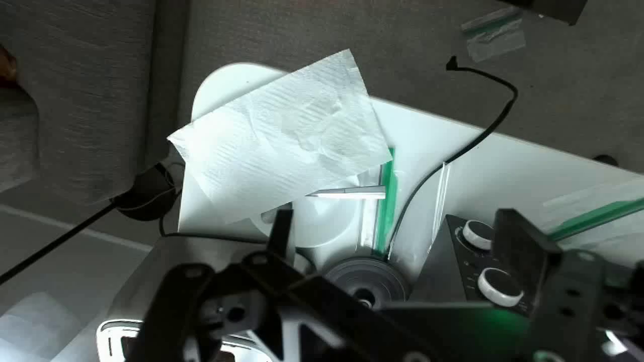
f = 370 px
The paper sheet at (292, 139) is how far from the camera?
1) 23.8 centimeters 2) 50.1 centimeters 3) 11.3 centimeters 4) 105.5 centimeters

2

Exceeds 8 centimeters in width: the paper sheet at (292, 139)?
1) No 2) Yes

2

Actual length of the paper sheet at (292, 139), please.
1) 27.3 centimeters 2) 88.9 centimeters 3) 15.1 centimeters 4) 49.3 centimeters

1

